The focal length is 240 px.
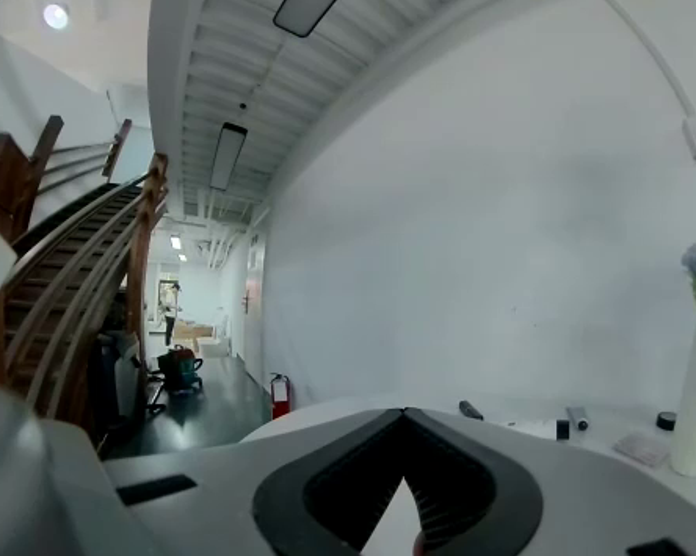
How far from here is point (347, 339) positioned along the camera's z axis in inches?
43.86

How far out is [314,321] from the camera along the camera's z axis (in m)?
1.439

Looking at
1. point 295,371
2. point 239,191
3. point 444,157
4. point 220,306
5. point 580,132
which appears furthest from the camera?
point 220,306

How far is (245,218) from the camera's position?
13.516 feet

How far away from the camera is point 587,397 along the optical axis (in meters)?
0.307

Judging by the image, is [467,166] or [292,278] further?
[292,278]

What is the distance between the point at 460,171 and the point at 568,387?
0.687 meters

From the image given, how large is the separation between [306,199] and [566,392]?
6.030ft

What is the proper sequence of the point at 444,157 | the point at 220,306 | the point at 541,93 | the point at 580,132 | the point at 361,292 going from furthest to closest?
the point at 220,306
the point at 361,292
the point at 444,157
the point at 541,93
the point at 580,132

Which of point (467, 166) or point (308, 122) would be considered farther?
point (308, 122)

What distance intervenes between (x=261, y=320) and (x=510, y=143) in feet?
8.638

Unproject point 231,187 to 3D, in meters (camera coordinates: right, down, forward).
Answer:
(-1.555, -1.181, 3.011)

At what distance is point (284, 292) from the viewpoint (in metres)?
1.959

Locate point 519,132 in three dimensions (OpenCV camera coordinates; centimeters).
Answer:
(45.7, -42.8, 50.0)

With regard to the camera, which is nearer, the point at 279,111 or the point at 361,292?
the point at 361,292

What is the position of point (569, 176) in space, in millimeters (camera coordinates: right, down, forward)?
(507, -259, 387)

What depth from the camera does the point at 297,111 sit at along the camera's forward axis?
6.158ft

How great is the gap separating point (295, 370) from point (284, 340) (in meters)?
0.304

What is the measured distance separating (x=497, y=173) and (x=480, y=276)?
306 millimetres

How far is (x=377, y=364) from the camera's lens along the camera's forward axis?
36.02 inches

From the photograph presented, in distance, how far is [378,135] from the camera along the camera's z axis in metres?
1.083

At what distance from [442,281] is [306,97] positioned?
189.6 cm

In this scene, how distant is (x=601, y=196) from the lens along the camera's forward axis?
324mm
